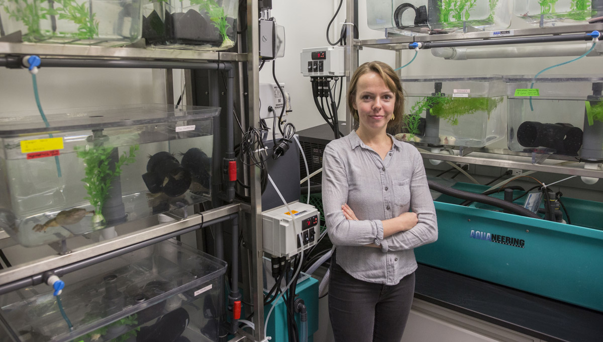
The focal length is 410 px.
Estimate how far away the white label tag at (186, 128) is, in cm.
135.0
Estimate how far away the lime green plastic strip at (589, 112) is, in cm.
151.5
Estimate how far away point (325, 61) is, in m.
2.021
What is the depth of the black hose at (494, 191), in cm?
197.7
